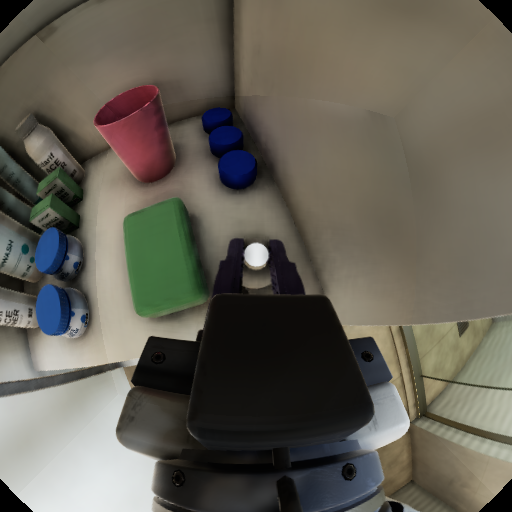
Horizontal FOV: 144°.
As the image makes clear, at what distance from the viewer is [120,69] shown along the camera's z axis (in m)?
0.133

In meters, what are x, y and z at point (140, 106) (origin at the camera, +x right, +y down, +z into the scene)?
(-0.131, -0.169, 0.161)

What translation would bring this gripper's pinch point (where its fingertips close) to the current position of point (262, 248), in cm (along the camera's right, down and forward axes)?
(0.5, 0.1, -1.0)

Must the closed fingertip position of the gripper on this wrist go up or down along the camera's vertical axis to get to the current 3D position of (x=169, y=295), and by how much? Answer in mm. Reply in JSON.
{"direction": "down", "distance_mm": 37}

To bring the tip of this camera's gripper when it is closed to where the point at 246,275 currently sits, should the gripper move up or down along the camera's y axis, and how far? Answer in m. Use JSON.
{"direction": "down", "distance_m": 0.023}

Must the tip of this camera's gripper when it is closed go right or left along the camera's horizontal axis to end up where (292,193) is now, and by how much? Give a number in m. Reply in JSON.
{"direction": "right", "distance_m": 0.035}

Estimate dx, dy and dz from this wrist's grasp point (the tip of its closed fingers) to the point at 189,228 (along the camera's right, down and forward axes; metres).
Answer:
(-0.058, -0.017, 0.002)

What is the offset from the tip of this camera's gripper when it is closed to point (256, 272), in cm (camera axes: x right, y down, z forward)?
(0.0, 2.0, 0.3)

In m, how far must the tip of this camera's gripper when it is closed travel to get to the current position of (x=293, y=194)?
0.065

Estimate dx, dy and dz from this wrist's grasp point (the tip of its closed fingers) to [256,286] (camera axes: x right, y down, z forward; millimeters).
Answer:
(0, 32, 2)

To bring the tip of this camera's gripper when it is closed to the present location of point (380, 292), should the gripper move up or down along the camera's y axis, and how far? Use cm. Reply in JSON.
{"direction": "down", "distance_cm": 2.8}

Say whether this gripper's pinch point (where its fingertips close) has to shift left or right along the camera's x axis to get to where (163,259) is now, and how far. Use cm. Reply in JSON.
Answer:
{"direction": "left", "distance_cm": 7.4}

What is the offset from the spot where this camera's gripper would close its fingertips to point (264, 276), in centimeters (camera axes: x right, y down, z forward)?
(0.7, 2.4, 0.3)

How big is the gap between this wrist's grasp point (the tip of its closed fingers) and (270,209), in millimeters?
60

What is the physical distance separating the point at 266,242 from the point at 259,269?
2.6 cm

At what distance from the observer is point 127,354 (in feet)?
0.516

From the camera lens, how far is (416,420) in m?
0.434

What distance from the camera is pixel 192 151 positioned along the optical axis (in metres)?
0.231

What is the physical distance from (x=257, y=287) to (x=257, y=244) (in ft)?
0.123
